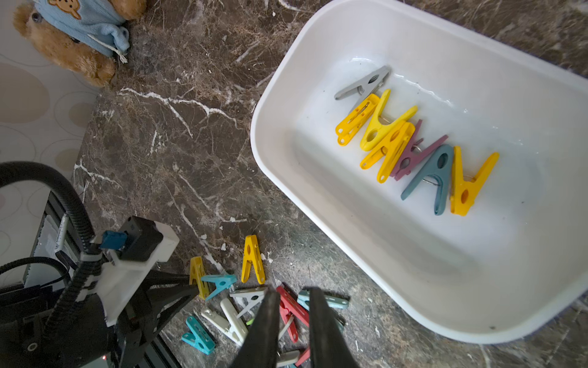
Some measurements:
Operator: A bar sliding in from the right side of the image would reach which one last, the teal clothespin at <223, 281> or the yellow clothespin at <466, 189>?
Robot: the teal clothespin
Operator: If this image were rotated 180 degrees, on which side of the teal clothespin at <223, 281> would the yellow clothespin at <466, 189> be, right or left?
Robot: left
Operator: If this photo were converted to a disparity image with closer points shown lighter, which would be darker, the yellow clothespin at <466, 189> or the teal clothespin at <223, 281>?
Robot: the teal clothespin
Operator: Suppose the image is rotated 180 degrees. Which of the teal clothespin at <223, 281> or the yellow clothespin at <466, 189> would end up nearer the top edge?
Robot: the teal clothespin
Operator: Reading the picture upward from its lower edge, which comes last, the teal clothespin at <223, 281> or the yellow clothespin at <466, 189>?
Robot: the yellow clothespin
